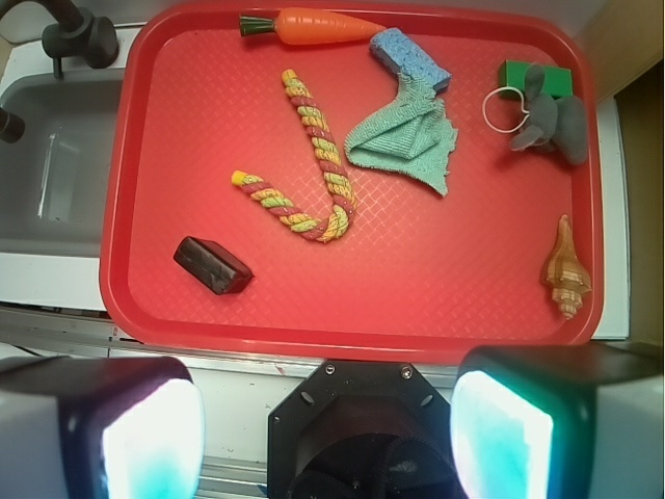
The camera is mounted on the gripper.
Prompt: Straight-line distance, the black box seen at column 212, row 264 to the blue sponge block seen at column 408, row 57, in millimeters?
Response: My estimate is 260 mm.

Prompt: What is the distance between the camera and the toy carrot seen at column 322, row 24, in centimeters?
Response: About 31.6 cm from the camera.

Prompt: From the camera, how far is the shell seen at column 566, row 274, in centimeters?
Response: Roughly 27.9 cm.

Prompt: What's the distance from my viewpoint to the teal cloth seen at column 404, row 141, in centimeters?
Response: The teal cloth seen at column 404, row 141 sits about 30.9 cm away.

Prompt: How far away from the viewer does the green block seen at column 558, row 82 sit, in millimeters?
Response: Maybe 302 mm.

